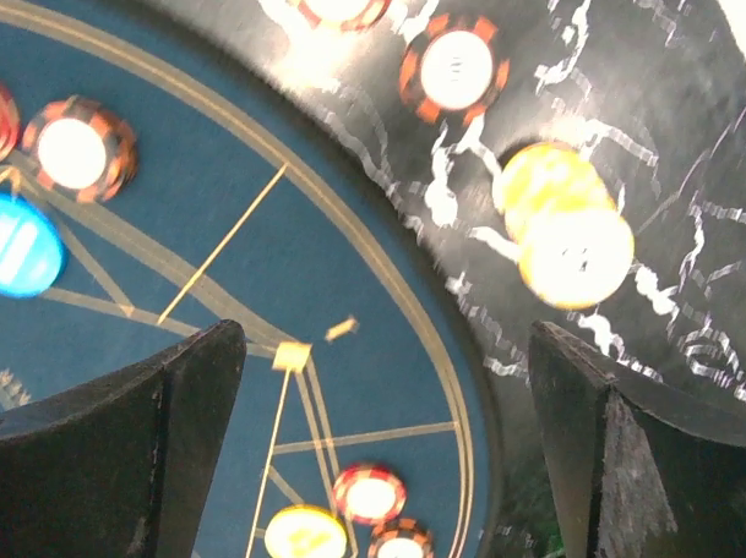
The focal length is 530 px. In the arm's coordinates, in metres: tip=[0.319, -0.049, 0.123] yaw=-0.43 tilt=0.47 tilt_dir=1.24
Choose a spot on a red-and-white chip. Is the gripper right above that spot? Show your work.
Red-and-white chip: pixel (368, 487)
Where the gripper would land: (401, 215)
Offset right in the image ≈ -0.020 m
Offset up in the image ≈ -0.162 m
Image right, in the arm's axes = (cos(yaw), sin(yaw)) = (cos(-0.43), sin(-0.43)) = (0.909, -0.417)
Image up, in the arm's axes = (-sin(yaw), cos(yaw)) = (0.417, 0.909)
Move = offset right · image right + offset up · image up = -0.020 · (0.909, -0.417) + (-0.162) · (0.417, 0.909) = (-0.086, -0.139) m
Target = tip + move = (0.319, -0.049) + (-0.086, -0.139) = (0.233, -0.188) m
Length of the move = √((-0.086)² + (-0.139)²) = 0.163 m
Lined up (within 0.02 m)? 0.163 ≥ 0.02, so no
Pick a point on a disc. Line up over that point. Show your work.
Disc: pixel (306, 534)
Where the gripper would land: (401, 215)
Offset right in the image ≈ -0.062 m
Offset up in the image ≈ -0.208 m
Image right, in the arm's axes = (cos(yaw), sin(yaw)) = (cos(-0.43), sin(-0.43)) = (0.909, -0.417)
Image up, in the arm's axes = (-sin(yaw), cos(yaw)) = (0.417, 0.909)
Move = offset right · image right + offset up · image up = -0.062 · (0.909, -0.417) + (-0.208) · (0.417, 0.909) = (-0.143, -0.163) m
Target = tip + move = (0.319, -0.049) + (-0.143, -0.163) = (0.176, -0.212) m
Length of the move = √((-0.143)² + (-0.163)²) = 0.217 m
Lined up before moving (within 0.02 m)? 0.217 ≥ 0.02, so no
